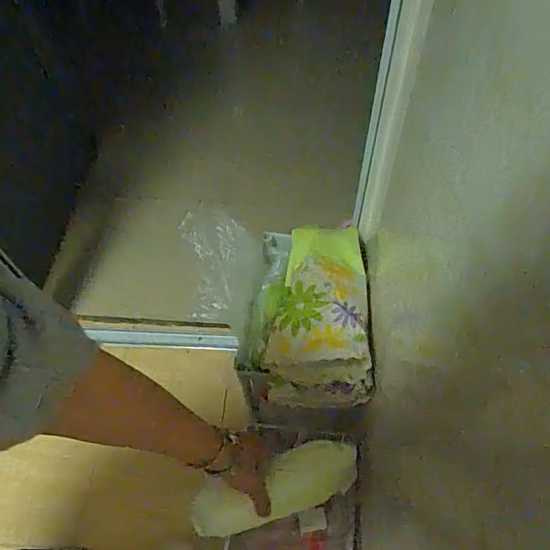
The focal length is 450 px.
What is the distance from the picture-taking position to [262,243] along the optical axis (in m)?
0.802

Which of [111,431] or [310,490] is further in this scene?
[310,490]

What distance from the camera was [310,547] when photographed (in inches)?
23.79

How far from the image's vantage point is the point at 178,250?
27.77 inches

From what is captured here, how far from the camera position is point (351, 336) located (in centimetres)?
61.2

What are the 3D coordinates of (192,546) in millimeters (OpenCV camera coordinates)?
(-180, 591, 940)

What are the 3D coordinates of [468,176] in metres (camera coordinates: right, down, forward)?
(0.296, -0.150, 0.679)

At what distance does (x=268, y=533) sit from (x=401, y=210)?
0.558 m

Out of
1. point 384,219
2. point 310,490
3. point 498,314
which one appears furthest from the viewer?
point 384,219

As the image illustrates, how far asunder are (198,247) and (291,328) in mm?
192

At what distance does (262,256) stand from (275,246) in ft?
0.091

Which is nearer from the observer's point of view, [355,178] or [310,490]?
[310,490]

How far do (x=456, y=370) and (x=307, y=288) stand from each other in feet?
0.989

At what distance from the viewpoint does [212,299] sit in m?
0.712

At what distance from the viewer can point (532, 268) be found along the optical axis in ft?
2.144

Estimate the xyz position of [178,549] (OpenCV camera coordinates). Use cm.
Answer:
(-21.0, 59.6, 94.1)

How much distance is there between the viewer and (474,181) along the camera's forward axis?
68.0 centimetres

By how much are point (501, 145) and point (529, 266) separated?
7.31 inches

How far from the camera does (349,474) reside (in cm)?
56.3

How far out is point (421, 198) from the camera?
0.745m

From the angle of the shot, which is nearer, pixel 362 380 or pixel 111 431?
pixel 111 431

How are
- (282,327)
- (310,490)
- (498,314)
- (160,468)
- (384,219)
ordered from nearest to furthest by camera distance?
(310,490)
(282,327)
(498,314)
(384,219)
(160,468)

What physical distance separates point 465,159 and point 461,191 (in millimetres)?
50
